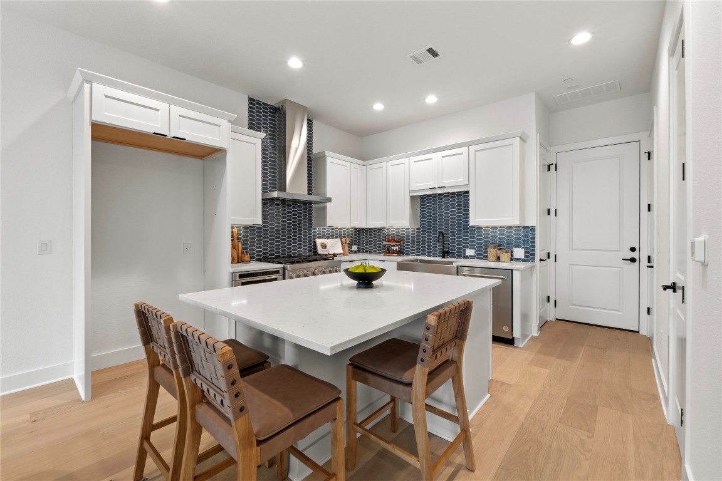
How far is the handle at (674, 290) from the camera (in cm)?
186.5
